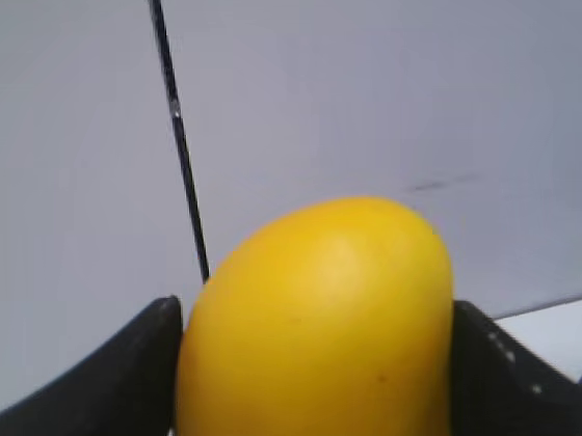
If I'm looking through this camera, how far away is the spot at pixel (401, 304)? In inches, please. 3.8 inches.
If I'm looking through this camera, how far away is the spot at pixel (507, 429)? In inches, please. 3.4 inches.
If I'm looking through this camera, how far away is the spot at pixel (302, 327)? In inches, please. 3.7 inches.
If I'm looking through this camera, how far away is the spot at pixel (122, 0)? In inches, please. 12.7 inches.
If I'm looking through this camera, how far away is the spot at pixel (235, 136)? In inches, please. 14.5 inches.
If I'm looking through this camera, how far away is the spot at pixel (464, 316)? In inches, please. 4.2 inches.
